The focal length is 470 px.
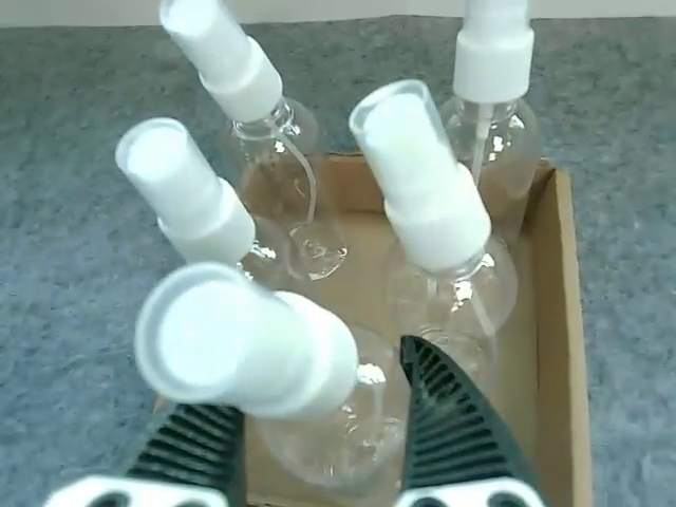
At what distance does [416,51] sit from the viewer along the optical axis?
329 millimetres

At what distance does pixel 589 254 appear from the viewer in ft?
0.770

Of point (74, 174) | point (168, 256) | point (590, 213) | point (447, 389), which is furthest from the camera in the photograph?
point (74, 174)

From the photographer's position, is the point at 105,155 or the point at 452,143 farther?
the point at 105,155

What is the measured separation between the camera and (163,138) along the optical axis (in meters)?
0.110

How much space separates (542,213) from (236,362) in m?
0.200

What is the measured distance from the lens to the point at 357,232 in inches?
10.12

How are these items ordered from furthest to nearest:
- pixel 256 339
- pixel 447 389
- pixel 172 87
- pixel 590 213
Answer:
pixel 172 87 > pixel 590 213 > pixel 447 389 > pixel 256 339

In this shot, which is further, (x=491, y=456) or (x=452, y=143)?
(x=452, y=143)

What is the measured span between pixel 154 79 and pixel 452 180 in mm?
318

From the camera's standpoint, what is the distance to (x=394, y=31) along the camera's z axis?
0.343 meters

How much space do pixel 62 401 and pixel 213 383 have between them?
0.214m

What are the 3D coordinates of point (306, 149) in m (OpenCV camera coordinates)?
(-0.017, -0.040, 0.184)

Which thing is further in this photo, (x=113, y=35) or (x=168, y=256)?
(x=113, y=35)

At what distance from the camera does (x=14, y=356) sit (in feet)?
0.808

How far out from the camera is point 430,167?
103 millimetres

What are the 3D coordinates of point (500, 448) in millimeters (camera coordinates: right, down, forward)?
(25, 33, 81)

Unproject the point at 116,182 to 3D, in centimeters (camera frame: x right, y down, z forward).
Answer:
(-14.8, -4.6, 30.3)

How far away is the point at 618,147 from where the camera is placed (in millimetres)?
266

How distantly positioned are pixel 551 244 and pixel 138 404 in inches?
7.93

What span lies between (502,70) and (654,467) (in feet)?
0.526

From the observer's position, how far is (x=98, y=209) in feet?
0.960

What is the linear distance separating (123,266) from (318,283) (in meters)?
0.113
